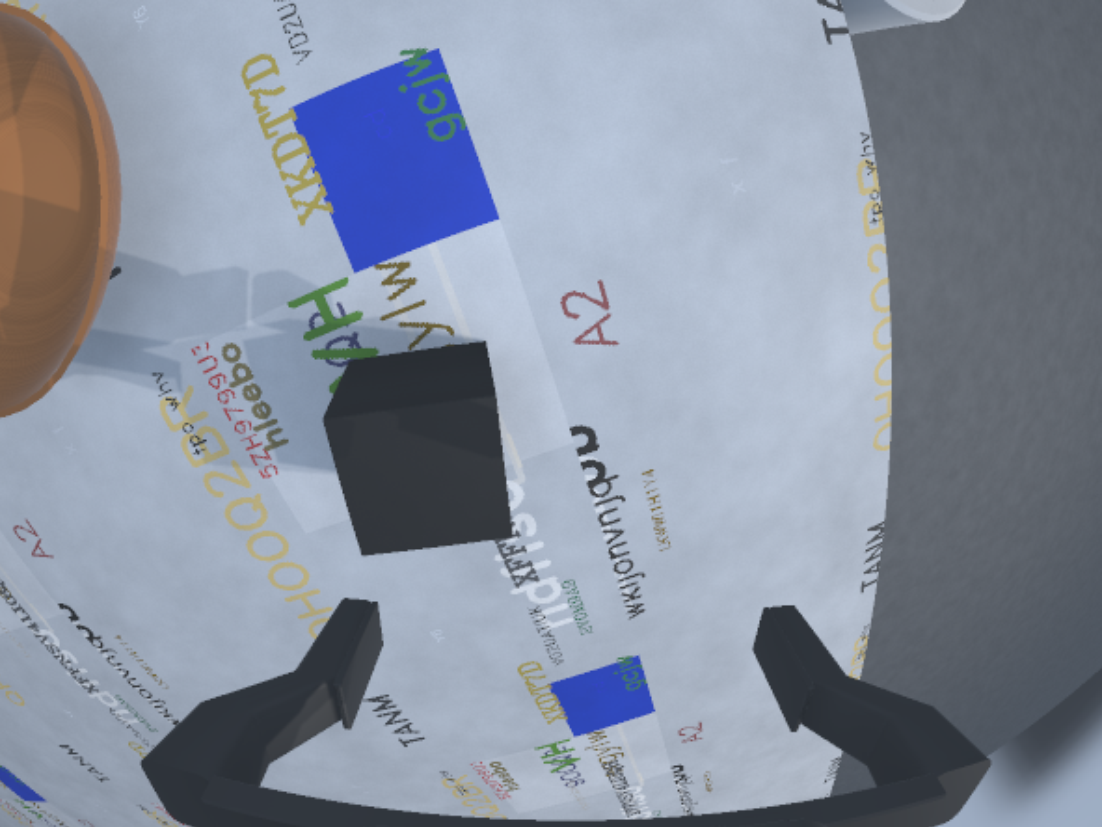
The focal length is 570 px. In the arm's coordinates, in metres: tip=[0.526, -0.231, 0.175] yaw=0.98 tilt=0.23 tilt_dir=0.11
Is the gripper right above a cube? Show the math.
Cube: at (419, 449)
Going straight down, the gripper lands at: (516, 411)
Error right in the image: about -0.038 m
Error up in the image: about 0.014 m (as if seen from straight overhead; perspective puts the point's pixel below the landing spot)
Image right, in the arm's axes = (cos(yaw), sin(yaw)) = (cos(0.98), sin(0.98)) = (0.557, 0.830)
Image up, in the arm's axes = (-sin(yaw), cos(yaw)) = (-0.830, 0.557)
Move = error right * image right + error up * image up = -0.038 * (0.557, 0.830) + 0.014 * (-0.830, 0.557) = (-0.033, -0.024) m
New position = tip + move = (0.526, -0.231) + (-0.033, -0.024) = (0.493, -0.255) m
Length of the move = sqrt((-0.033)^2 + (-0.024)^2) = 0.041 m
Lined up (within 0.02 m)? 0.041 >= 0.02, so no
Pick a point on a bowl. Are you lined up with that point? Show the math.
Bowl: at (12, 209)
Going straight down, the gripper lands at: (516, 411)
Error right in the image: about -0.223 m
Error up in the image: about 0.114 m
Image right, in the arm's axes = (cos(yaw), sin(yaw)) = (cos(0.98), sin(0.98)) = (0.557, 0.830)
Image up, in the arm's axes = (-sin(yaw), cos(yaw)) = (-0.830, 0.557)
Move = error right * image right + error up * image up = -0.223 * (0.557, 0.830) + 0.114 * (-0.830, 0.557) = (-0.219, -0.122) m
New position = tip + move = (0.526, -0.231) + (-0.219, -0.122) = (0.307, -0.353) m
Length of the move = sqrt((-0.219)^2 + (-0.122)^2) = 0.251 m
Lined up (within 0.02 m)? 0.251 >= 0.02, so no
